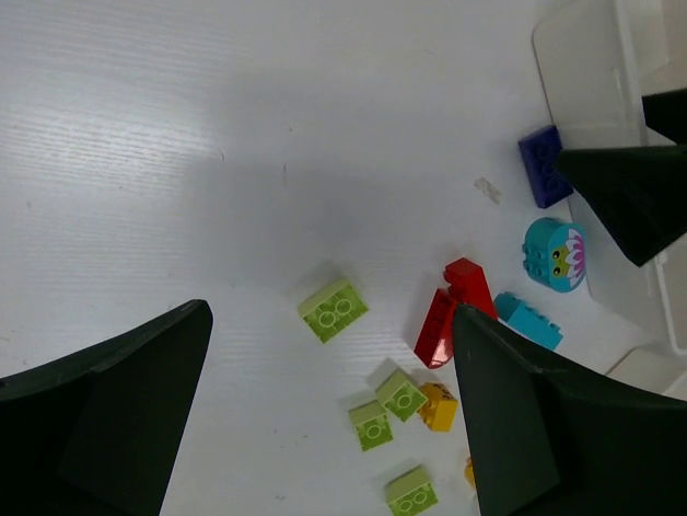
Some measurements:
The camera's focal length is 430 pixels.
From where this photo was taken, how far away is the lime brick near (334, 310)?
Approximately 33.9 centimetres.
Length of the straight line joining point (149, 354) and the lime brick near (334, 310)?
My estimate is 23.8 centimetres.
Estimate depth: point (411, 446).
Approximately 41.9 centimetres.
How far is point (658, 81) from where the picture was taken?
38.2 centimetres, roughly.
